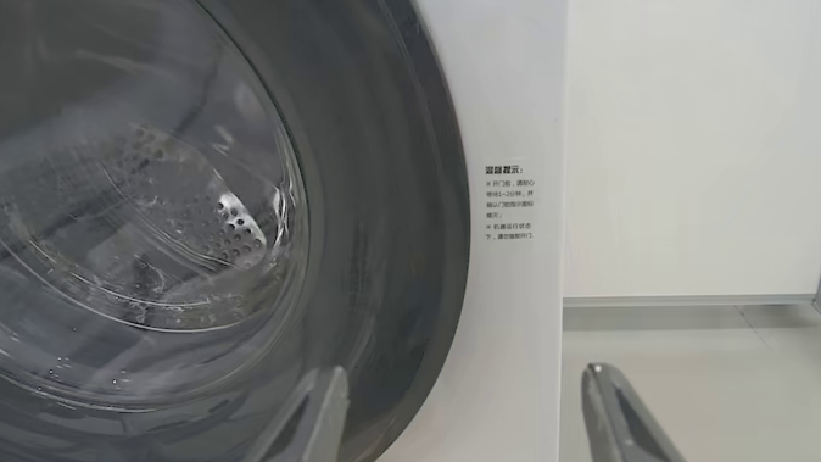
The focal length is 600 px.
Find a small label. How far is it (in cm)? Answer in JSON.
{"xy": [509, 185], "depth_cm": 34.4}
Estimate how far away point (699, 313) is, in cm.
107.5
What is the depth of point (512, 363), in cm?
39.9
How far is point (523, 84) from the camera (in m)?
0.319
